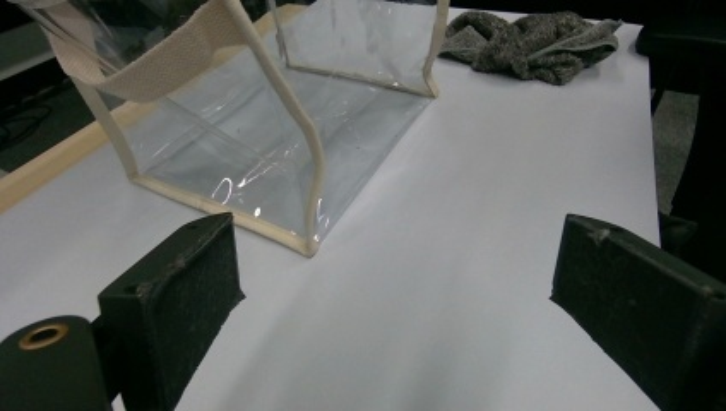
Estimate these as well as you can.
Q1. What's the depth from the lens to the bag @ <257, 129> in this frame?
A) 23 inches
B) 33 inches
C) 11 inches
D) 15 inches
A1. D)

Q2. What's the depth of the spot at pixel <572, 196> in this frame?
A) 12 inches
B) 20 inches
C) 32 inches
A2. A)

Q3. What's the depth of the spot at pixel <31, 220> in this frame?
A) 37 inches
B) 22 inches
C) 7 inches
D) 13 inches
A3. D)

